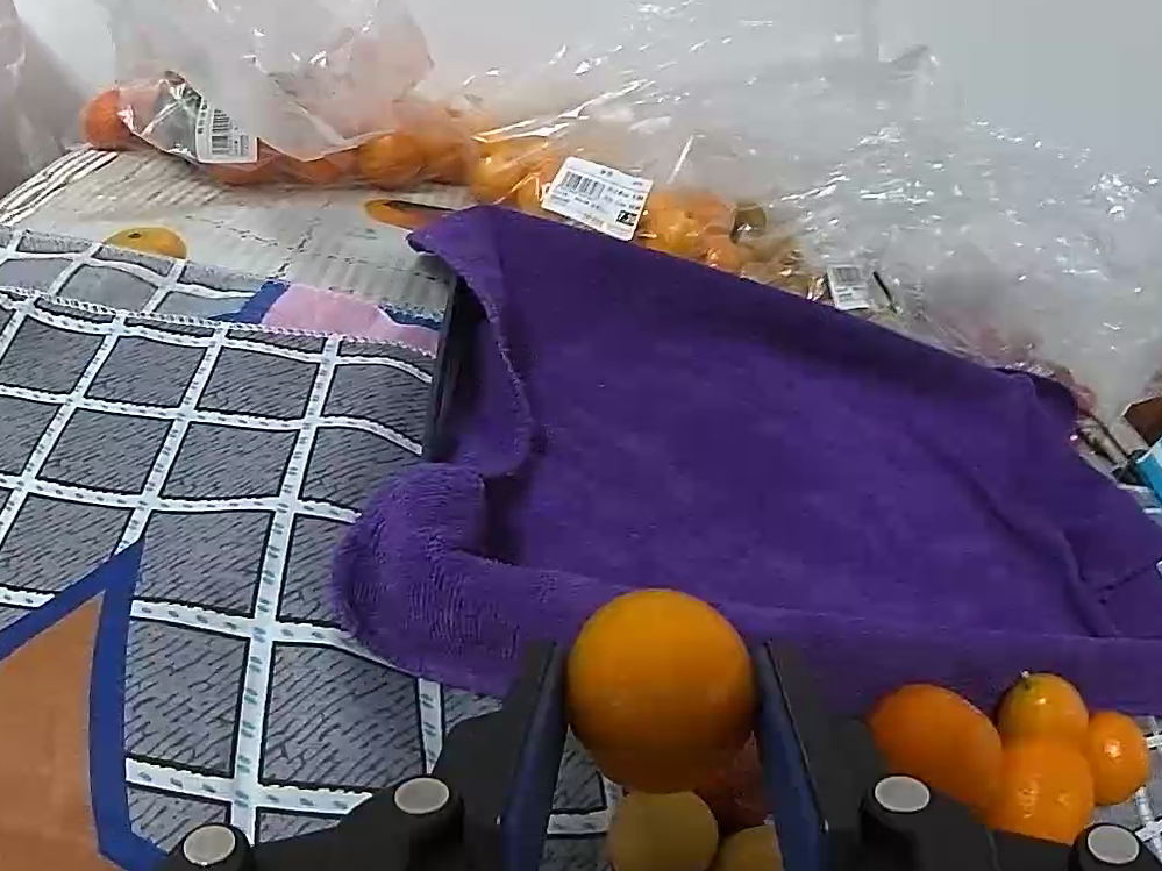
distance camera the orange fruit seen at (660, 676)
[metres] Around 0.103 m.
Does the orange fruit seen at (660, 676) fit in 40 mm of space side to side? Yes.
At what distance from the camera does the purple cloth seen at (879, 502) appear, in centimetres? Depth: 28.7 cm.
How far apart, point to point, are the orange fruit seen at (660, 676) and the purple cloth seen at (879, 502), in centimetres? Around 20.6 cm.
